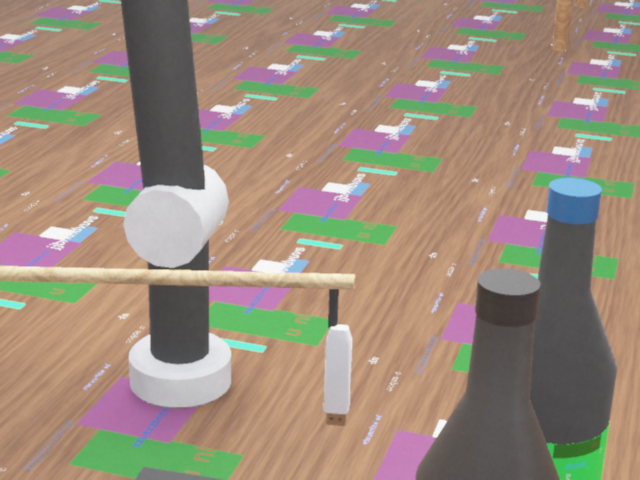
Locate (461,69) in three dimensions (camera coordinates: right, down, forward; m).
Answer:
(0.241, -0.290, 2.069)

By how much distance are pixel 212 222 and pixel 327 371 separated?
1.684 feet

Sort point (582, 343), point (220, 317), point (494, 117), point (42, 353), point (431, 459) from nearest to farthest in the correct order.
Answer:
point (431, 459), point (582, 343), point (42, 353), point (220, 317), point (494, 117)

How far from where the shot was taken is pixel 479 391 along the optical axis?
23.47 inches

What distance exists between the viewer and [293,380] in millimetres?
1089

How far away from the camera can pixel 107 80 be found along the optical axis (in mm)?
1946

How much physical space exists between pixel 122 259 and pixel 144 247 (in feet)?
1.106

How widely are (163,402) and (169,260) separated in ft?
0.427

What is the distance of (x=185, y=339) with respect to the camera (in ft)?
3.381

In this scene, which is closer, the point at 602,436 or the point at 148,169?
the point at 602,436

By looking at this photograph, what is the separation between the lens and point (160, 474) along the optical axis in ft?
2.963

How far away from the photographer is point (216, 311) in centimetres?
120.9

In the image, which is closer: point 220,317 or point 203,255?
point 203,255

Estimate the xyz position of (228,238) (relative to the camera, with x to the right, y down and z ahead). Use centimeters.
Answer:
(-10.4, -0.2, 137.7)

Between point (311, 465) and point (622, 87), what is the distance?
1.223 meters

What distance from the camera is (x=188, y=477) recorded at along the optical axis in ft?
2.955

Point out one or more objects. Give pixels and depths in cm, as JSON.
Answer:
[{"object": "plug", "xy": [337, 375], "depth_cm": 49.3}]

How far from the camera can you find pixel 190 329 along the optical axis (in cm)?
102.8
